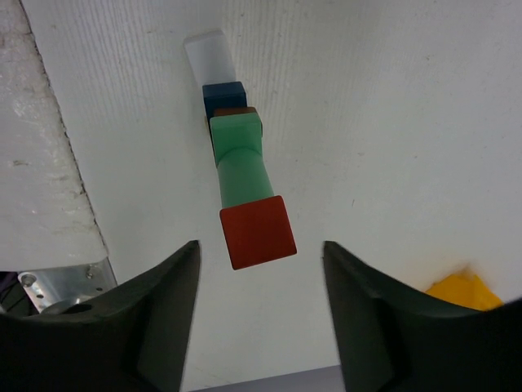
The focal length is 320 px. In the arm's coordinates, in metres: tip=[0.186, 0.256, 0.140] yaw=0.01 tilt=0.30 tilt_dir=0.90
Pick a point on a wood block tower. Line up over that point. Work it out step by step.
Wood block tower: pixel (239, 155)
Spot straight below the gripper: (264, 239)
Error right in the image ~ -0.004 m
Error up in the image ~ 0.013 m
Image right, in the arm's axes = (cos(yaw), sin(yaw)) = (cos(0.01), sin(0.01)) = (1.000, 0.010)
Image up, in the arm's axes = (-sin(yaw), cos(yaw)) = (-0.010, 1.000)
Move = error right * image right + error up * image up = -0.004 * (1.000, 0.010) + 0.013 * (-0.010, 1.000) = (-0.004, 0.013) m
Target = tip + move = (0.186, 0.256) + (-0.004, 0.013) = (0.182, 0.269) m
Distance to move = sqrt((-0.004)**2 + 0.013**2) = 0.014 m
Lined up before the move (within 0.02 m)? 0.014 < 0.02, so yes
